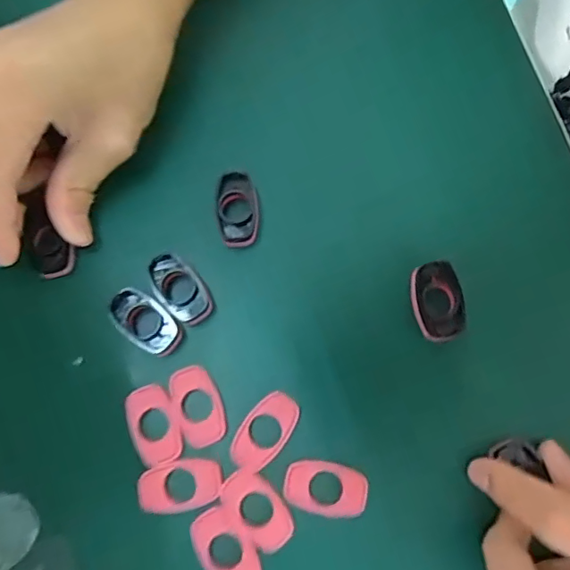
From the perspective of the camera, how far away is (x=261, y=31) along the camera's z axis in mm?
298

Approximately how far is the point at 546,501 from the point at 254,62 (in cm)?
26.9

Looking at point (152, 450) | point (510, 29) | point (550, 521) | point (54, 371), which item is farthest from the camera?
point (510, 29)

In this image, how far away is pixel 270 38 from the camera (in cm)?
30.5

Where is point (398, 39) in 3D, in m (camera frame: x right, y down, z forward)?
(0.076, -0.164, 0.337)

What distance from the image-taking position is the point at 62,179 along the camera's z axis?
0.695 feet

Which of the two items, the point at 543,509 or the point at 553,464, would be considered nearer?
the point at 543,509

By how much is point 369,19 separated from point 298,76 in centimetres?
5.7

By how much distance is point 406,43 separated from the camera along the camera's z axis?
0.339 meters

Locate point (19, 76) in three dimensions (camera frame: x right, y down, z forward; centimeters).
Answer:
(-9.3, -7.3, 17.7)

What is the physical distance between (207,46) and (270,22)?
2.21 inches

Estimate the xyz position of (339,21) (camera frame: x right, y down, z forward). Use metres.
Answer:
(0.034, -0.167, 0.321)

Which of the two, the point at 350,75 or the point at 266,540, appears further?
the point at 350,75

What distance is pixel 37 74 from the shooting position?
0.179m

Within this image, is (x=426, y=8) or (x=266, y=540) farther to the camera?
(x=426, y=8)

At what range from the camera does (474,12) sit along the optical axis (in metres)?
0.331

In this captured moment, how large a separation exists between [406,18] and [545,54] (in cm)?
11.3

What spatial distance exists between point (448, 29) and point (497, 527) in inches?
11.86

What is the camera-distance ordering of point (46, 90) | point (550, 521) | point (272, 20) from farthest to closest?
point (272, 20), point (46, 90), point (550, 521)

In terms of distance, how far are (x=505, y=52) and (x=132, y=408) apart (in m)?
0.327

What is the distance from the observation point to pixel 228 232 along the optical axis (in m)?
0.222

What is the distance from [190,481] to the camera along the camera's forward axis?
0.664 ft

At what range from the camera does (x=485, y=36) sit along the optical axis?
1.113ft
